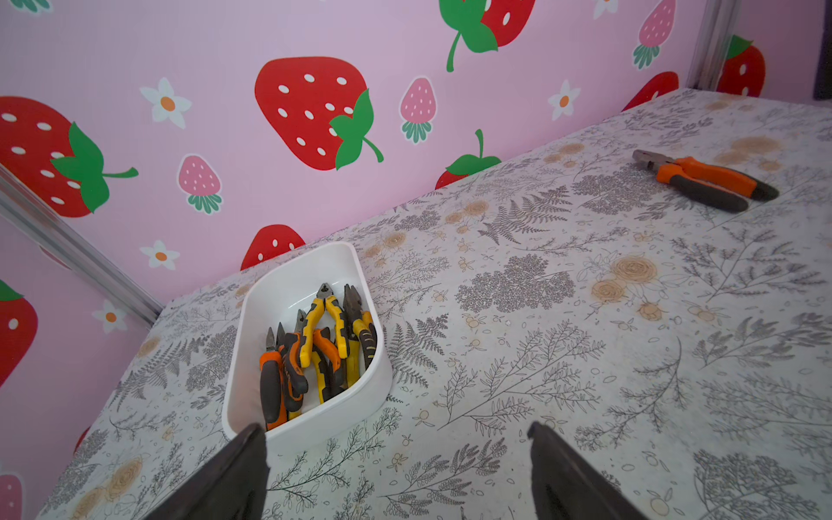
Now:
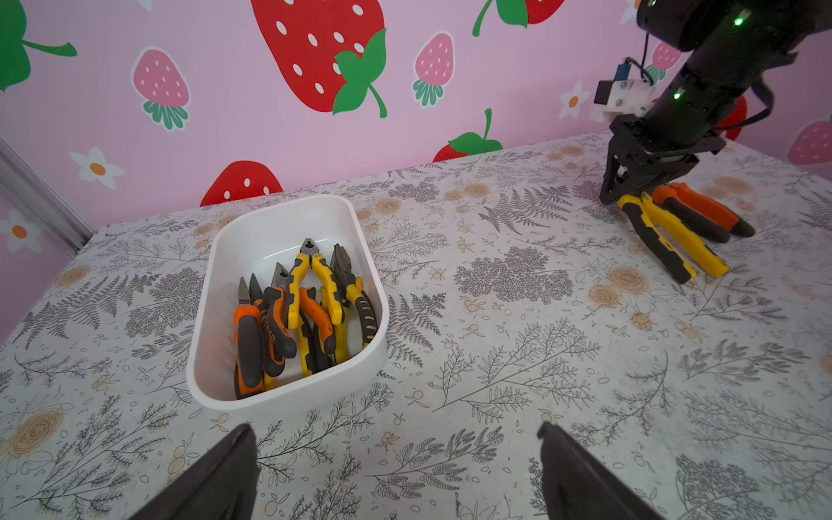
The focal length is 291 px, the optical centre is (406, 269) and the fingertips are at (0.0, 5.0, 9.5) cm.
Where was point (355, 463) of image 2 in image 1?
[368, 486]
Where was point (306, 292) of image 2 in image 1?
[320, 332]
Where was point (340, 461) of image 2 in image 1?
[356, 484]
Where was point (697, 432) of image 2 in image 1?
[718, 423]
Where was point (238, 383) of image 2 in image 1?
[265, 421]
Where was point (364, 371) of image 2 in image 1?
[367, 397]
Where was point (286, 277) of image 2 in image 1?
[303, 321]
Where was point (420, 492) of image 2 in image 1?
[428, 509]
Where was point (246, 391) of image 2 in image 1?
[268, 426]
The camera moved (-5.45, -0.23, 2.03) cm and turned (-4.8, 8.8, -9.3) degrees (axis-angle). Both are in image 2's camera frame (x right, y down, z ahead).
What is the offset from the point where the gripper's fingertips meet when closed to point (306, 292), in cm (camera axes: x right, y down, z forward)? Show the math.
Match in image 1: (320, 332)
Lens distortion: small
Corrected for the turn = (320, 332) rotated by (4.8, -8.8, 9.3) degrees = (263, 291)
Shift in x = 263 - 306 = -43 px
Pixels from centre = 263 - 406 = -143 px
Depth = (focal length * move right - pixels from centre * move ahead) / shift = (291 * (-5.45) - (-143) * 2.03) / (-43) = (-1585.95 - (-290.29)) / (-43) = -1295.66 / (-43) = 30.1 cm
Right of the camera: about -10.3 cm
Down from the camera: about 2.2 cm
Offset = (right, down, depth) - fingertips = (-10.3, 2.2, 30.1) - (0.0, 5.0, 9.5) = (-10.3, -2.8, 20.6) cm
Between the fingers? no
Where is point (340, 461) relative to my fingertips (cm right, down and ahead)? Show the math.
Match in image 1: (356, 484)
Lens distortion: small
Corrected for the turn = (356, 484) rotated by (4.8, -8.8, 9.3) degrees = (280, 443)
Shift in x = 280 - 340 = -60 px
Pixels from centre = 280 - 406 = -126 px
Depth = (focal length * move right - pixels from centre * move ahead) / shift = (291 * (-5.45) - (-126) * 2.03) / (-60) = (-1585.95 - (-255.78)) / (-60) = -1330.17 / (-60) = 22.2 cm
Right of the camera: about -5.0 cm
Down from the camera: about 13.7 cm
Offset = (right, down, depth) - fingertips = (-5.0, 13.7, 22.2) - (0.0, 5.0, 9.5) = (-5.0, 8.7, 12.7) cm
Between the fingers? no
